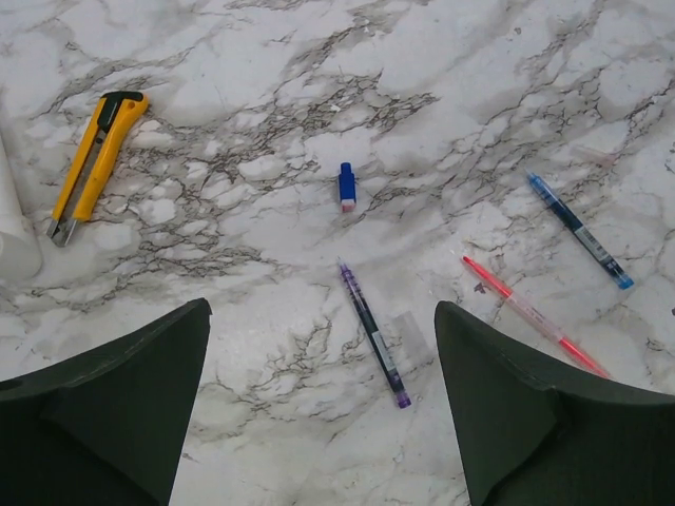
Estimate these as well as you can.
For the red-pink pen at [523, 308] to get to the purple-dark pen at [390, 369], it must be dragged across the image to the left.
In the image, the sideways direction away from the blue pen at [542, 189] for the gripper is left.
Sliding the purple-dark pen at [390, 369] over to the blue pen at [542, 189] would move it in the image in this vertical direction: up.
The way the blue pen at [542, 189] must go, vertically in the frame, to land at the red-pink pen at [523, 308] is down.
